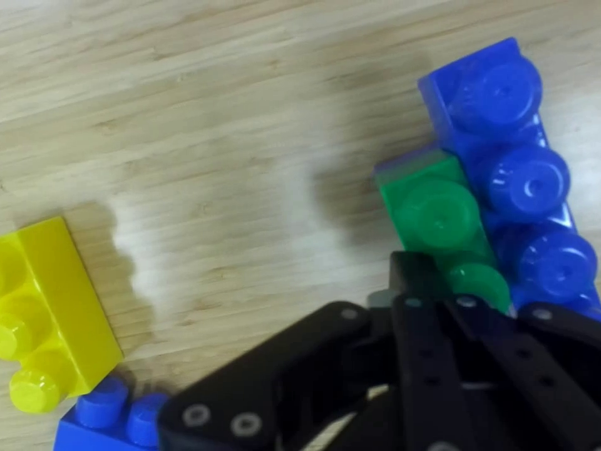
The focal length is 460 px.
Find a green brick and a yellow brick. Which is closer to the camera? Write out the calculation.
Green brick: at (431, 205), depth ≈ 16.2 cm
Yellow brick: at (20, 271), depth ≈ 23.4 cm
Compare the depths: 16.2 < 23.4
Answer: green brick
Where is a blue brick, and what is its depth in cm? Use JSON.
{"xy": [106, 425], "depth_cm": 27.1}
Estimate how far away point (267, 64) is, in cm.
23.7
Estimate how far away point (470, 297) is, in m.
0.130
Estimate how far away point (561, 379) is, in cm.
8.9
